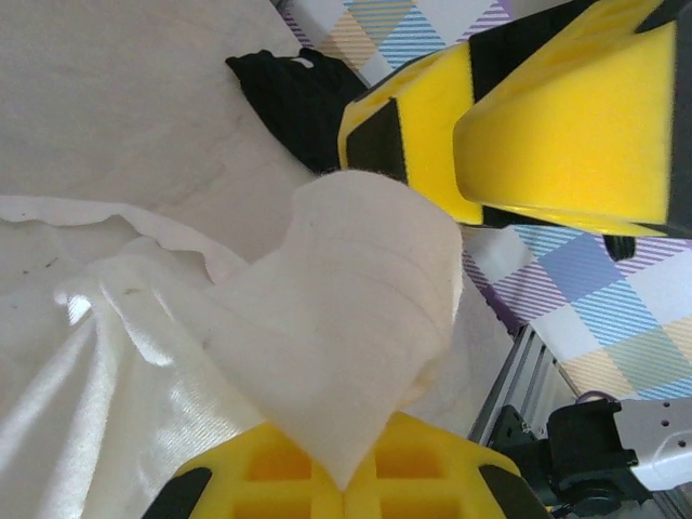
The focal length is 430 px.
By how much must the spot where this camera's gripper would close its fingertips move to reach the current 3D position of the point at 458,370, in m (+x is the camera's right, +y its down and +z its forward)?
(0.148, 0.101, 0.437)

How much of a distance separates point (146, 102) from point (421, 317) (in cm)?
43.4

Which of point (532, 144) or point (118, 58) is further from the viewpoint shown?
point (118, 58)

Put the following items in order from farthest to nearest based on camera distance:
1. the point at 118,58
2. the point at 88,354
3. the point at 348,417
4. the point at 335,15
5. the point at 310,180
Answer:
1. the point at 335,15
2. the point at 310,180
3. the point at 118,58
4. the point at 88,354
5. the point at 348,417

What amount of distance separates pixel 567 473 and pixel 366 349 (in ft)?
1.332

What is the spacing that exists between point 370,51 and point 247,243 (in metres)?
0.477

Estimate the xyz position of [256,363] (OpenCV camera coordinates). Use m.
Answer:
(-0.015, 0.019, 0.079)

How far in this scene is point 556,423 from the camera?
41.8 centimetres

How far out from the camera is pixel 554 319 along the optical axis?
699 mm

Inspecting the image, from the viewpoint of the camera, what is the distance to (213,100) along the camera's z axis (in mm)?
488

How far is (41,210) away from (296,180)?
27.3 cm

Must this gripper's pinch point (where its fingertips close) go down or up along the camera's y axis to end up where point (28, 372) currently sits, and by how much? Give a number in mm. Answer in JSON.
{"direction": "down", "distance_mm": 21}

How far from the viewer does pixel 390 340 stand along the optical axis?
75mm

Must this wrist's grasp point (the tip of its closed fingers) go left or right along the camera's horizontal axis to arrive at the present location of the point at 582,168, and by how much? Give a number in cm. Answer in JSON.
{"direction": "right", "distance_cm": 4.1}

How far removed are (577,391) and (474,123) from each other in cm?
77.6

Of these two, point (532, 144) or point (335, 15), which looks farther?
point (335, 15)

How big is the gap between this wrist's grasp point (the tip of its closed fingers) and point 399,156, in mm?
68

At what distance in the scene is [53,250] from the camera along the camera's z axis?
0.959ft

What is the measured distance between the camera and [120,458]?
0.708ft

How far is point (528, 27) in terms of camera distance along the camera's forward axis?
0.133 m

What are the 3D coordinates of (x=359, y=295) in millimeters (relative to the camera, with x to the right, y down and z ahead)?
(4, 6, 78)

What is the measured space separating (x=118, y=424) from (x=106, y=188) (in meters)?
0.205

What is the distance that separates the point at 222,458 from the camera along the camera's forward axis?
0.067 metres

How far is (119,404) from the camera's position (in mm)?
222

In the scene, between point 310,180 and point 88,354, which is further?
point 310,180

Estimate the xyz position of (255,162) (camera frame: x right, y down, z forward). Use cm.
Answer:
(-9.5, -11.1, 47.9)

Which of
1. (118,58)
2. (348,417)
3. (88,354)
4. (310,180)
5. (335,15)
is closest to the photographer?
(348,417)
